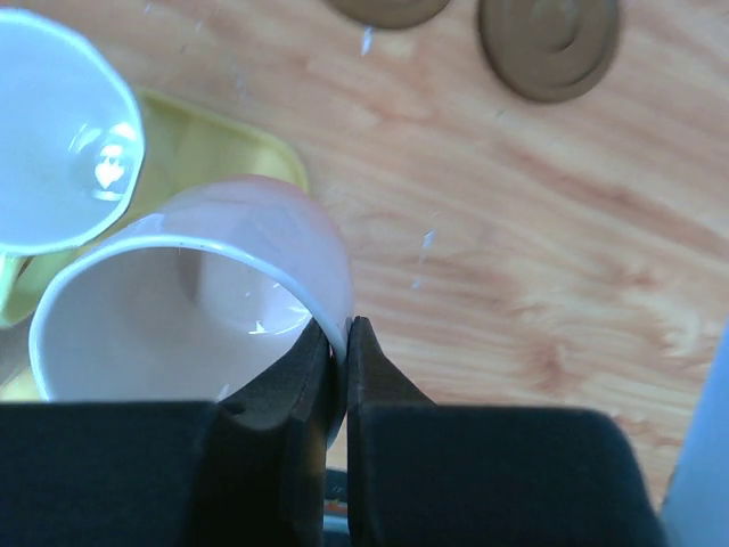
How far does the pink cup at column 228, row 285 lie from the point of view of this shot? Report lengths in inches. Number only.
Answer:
7.8
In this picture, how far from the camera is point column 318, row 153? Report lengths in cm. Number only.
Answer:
28.9
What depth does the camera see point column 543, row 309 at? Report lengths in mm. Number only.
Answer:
342
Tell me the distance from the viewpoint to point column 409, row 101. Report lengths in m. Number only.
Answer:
0.298
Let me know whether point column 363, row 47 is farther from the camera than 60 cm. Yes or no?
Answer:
No.
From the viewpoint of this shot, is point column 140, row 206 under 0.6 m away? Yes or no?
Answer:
Yes.
